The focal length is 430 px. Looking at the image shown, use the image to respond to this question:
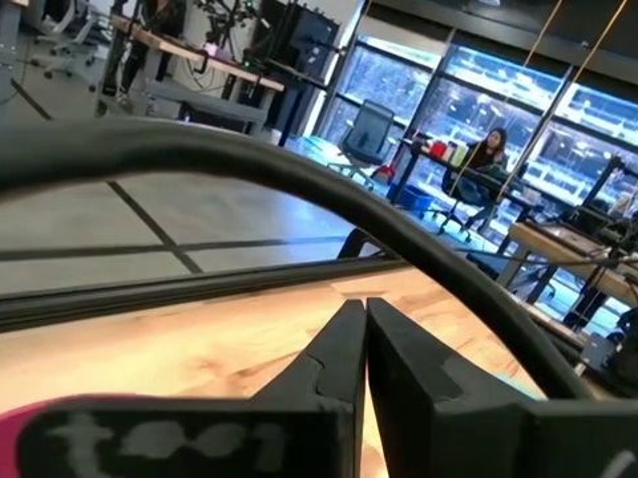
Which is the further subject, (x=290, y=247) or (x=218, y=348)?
(x=290, y=247)

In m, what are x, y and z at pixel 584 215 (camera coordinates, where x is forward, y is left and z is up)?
(2.588, -1.631, 0.143)

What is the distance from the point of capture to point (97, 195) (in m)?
2.511

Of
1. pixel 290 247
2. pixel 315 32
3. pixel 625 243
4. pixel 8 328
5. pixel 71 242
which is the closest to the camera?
pixel 8 328

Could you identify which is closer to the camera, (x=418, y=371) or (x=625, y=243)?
(x=418, y=371)

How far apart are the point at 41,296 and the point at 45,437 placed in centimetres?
34.4

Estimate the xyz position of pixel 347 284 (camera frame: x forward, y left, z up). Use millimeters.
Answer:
(608, -41, -65)

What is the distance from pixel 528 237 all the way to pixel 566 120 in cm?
241.0

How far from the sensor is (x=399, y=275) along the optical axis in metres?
0.719

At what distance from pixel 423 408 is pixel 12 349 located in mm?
320

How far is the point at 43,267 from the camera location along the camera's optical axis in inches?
68.82

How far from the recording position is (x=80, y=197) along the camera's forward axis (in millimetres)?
2414

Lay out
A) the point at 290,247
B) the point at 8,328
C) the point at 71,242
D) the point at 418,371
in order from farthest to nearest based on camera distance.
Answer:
the point at 290,247, the point at 71,242, the point at 8,328, the point at 418,371

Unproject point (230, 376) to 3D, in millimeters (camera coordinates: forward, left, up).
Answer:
(349, 71, -112)

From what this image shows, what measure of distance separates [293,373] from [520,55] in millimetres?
4772

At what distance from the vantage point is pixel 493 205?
3.558 metres

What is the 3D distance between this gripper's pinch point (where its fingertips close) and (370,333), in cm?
2.3

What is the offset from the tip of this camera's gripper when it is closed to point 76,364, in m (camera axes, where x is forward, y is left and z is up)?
(0.190, 0.181, -0.067)

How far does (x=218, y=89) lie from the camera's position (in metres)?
3.574

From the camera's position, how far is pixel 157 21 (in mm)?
3169

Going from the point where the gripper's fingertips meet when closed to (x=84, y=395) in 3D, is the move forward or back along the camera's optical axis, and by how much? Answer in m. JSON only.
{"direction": "forward", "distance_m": 0.169}

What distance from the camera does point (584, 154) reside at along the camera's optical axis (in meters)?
3.694

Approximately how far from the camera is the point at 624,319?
2.177 feet

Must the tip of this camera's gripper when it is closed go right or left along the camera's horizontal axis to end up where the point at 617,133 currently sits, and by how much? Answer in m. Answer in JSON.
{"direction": "right", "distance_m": 2.538}

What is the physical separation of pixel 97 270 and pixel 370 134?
331.6 centimetres

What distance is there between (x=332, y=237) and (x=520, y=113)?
2.184 metres

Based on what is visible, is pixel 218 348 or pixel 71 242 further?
pixel 71 242
